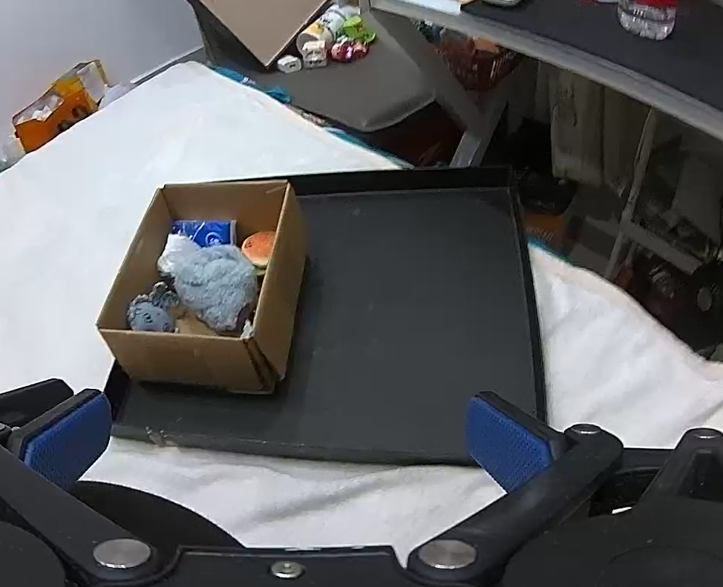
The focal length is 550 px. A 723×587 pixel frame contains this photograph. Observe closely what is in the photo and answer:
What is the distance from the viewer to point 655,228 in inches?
32.16

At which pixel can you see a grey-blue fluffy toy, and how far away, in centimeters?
(217, 283), 50.6 centimeters

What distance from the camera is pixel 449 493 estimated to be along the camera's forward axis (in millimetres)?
427

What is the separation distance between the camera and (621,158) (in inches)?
30.66

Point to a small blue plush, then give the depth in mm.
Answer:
(151,313), 509 mm

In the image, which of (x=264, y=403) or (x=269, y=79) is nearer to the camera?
(x=264, y=403)

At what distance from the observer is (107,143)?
0.826m

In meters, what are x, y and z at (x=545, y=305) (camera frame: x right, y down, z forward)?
(0.182, 0.013, 0.526)

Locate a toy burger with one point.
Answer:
(259, 246)

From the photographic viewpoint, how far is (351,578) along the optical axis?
5.6 cm

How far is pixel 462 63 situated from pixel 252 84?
36.4 cm

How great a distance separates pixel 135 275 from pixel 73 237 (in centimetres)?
24.8

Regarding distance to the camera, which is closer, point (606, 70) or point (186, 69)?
point (606, 70)

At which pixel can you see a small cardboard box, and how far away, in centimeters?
(191, 358), 45.6 centimeters

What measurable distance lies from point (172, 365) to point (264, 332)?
9.6cm

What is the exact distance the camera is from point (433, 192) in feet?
2.120

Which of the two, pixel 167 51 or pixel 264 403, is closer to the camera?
pixel 264 403

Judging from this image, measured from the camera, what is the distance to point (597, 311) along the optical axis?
1.672 feet

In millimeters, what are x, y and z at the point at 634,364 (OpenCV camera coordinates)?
(258, 69, 474)

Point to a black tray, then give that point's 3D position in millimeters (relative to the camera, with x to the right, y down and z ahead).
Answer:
(421, 320), at (59, 27, 541)

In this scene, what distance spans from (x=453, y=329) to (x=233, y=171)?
15.18 inches

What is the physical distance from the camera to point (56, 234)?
27.24 inches
